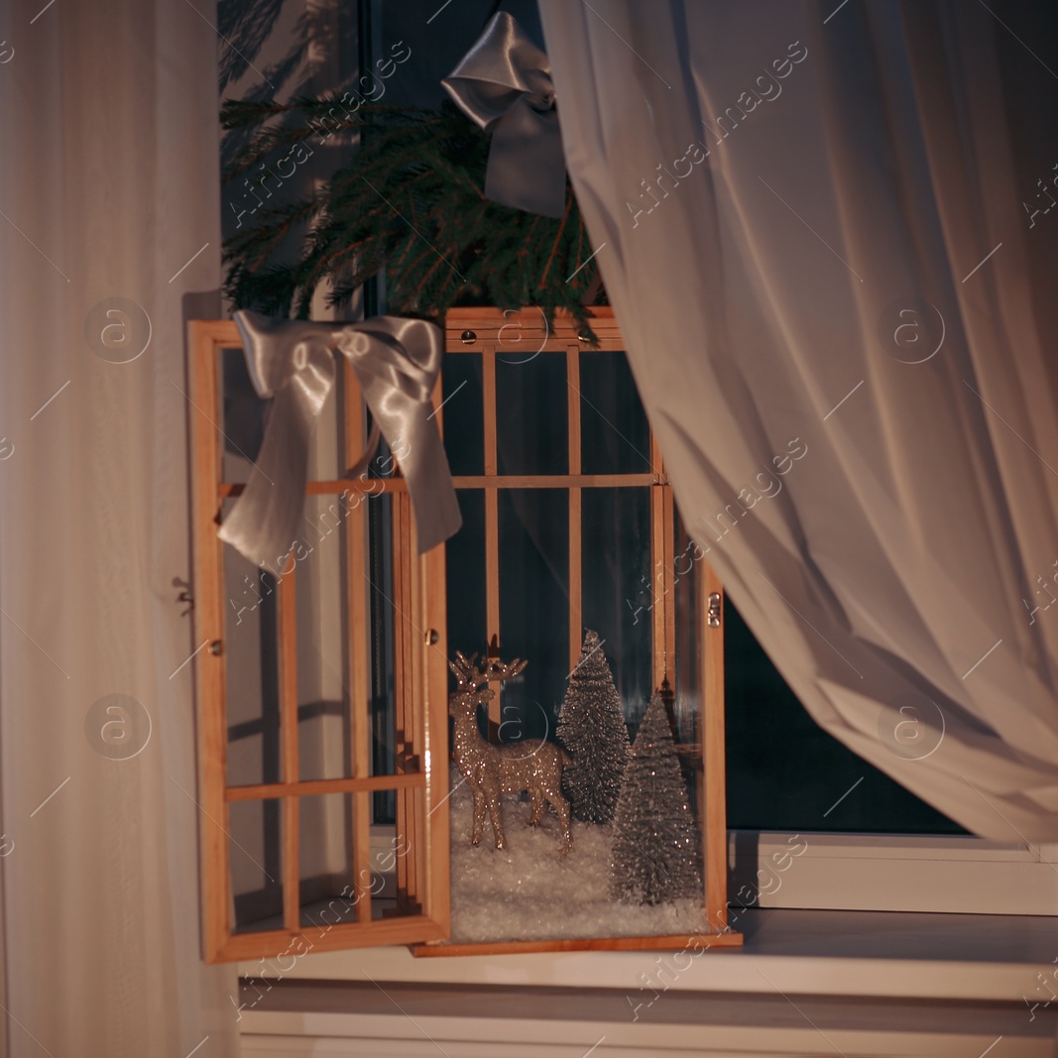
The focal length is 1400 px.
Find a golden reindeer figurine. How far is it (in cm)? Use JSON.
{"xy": [503, 759], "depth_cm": 114.8}
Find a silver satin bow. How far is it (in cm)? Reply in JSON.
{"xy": [304, 397], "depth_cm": 104.9}
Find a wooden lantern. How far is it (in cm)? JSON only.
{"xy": [404, 647], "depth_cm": 114.4}
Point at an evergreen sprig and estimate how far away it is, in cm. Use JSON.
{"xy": [396, 219], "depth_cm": 111.2}
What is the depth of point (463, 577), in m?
1.190
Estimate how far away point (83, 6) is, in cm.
98.8
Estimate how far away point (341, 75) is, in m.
1.272
